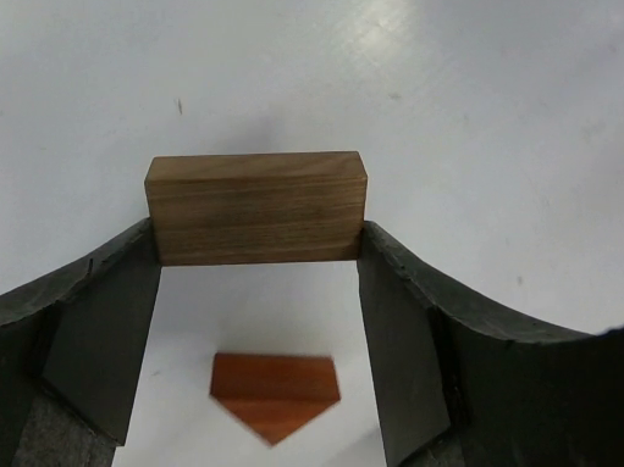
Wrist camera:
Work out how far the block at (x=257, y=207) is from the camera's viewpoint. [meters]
approximately 0.130 meters
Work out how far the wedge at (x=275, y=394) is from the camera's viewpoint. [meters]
approximately 0.216 meters
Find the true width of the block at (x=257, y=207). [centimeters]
approximately 3.2 centimeters
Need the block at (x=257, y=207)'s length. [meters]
approximately 0.058 meters
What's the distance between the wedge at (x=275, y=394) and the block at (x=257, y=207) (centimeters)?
approximately 12.6 centimeters
